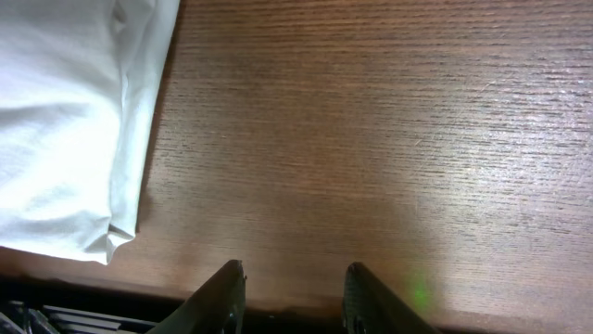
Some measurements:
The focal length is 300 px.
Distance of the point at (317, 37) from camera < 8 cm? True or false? false
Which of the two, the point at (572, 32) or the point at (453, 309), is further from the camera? the point at (453, 309)
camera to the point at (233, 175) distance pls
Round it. 17 cm
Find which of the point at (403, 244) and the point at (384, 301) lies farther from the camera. the point at (403, 244)
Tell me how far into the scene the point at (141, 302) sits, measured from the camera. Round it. 29 cm
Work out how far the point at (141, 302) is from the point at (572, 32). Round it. 35 cm
